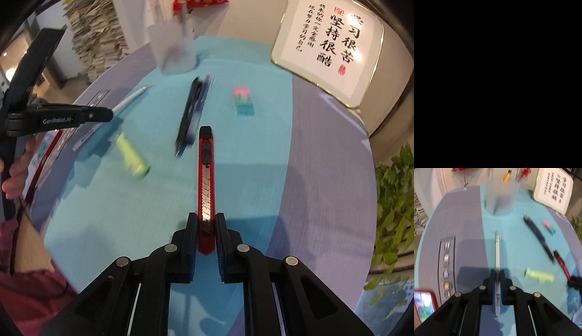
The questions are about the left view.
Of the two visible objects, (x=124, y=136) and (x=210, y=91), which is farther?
(x=210, y=91)

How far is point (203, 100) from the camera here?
187mm

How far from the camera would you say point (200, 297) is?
0.100m

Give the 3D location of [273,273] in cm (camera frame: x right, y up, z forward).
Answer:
(3.4, -4.8, 6.3)

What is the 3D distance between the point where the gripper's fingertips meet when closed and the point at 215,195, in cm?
2.2

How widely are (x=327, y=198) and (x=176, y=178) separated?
15.1 centimetres

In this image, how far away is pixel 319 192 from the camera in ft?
0.417

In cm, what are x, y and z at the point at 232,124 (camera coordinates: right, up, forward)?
(3.0, 5.8, 16.8)

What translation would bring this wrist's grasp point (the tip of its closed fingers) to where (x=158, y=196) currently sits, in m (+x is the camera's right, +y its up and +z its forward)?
(-0.044, 0.019, 0.010)

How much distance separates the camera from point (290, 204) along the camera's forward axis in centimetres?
12.6

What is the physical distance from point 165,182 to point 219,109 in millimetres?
107

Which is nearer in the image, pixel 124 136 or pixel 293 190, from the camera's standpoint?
pixel 293 190

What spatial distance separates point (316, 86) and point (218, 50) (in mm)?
211

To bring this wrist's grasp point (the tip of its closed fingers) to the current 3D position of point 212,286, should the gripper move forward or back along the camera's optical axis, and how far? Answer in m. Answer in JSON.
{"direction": "back", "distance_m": 0.026}

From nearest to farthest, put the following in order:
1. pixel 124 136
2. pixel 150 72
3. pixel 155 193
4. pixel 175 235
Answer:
pixel 175 235 → pixel 155 193 → pixel 124 136 → pixel 150 72

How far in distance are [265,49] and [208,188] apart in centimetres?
35.8

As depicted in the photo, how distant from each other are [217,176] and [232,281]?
9.4 cm

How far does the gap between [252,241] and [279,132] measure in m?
0.119

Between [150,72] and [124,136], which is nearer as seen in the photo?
[124,136]

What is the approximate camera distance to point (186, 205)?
13.4cm

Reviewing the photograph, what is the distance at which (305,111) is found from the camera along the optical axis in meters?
0.172

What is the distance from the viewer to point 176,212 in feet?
0.431

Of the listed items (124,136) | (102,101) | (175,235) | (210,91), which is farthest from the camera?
(102,101)

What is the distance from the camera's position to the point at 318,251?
0.104 meters

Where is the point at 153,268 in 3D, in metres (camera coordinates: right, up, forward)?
(-0.024, -0.041, 0.060)

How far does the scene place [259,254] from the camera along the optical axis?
0.070 meters

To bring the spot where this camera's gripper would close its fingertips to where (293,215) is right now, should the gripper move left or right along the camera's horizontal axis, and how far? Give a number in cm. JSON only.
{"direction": "right", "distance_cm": 7.5}
